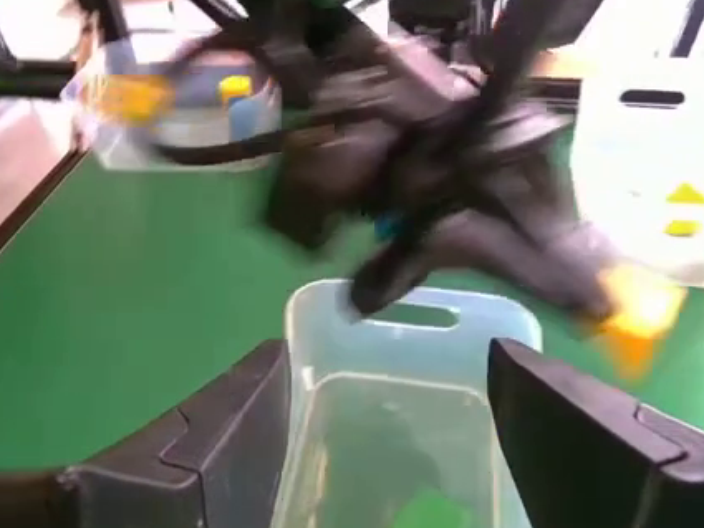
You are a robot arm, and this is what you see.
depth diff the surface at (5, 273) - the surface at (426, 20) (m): -0.072
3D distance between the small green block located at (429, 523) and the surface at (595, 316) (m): 0.133
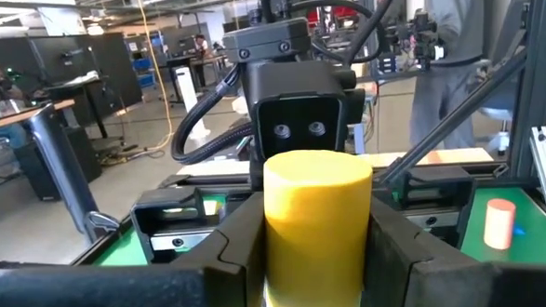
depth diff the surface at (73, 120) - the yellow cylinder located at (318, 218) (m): 3.425
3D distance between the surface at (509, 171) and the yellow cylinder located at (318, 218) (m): 0.581
